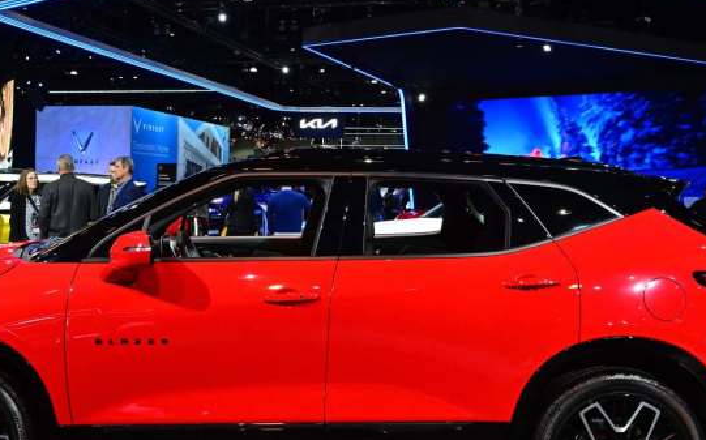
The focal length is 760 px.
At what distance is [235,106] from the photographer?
39.0 m

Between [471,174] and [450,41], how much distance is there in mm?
12384

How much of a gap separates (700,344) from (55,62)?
2851 cm

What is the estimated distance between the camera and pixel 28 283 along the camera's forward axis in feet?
10.1

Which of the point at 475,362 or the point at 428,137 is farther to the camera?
the point at 428,137

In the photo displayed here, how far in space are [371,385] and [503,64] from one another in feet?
50.8

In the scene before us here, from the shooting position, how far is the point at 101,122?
1855cm

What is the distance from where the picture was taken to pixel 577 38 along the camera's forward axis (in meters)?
15.0

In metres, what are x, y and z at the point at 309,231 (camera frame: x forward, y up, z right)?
(3.46, -0.05, -0.20)

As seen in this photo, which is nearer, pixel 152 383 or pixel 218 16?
pixel 152 383

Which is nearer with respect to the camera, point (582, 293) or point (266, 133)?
point (582, 293)

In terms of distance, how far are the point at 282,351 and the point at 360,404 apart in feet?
1.26

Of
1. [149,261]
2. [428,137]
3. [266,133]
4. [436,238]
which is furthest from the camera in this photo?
[266,133]

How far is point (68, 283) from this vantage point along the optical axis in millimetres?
3073

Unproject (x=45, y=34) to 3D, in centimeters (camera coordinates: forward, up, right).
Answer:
(1596, 404, -671)

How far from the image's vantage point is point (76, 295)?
10.0 ft

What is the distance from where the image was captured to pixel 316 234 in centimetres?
330

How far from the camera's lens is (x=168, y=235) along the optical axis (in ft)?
11.6

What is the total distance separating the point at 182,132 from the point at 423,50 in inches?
331

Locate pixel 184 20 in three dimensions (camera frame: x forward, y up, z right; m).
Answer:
(20.42, 5.48, -4.62)

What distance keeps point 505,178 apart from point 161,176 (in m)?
14.9

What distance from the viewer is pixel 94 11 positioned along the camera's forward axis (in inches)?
820

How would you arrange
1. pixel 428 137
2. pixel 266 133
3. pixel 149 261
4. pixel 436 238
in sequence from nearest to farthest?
pixel 149 261, pixel 436 238, pixel 428 137, pixel 266 133
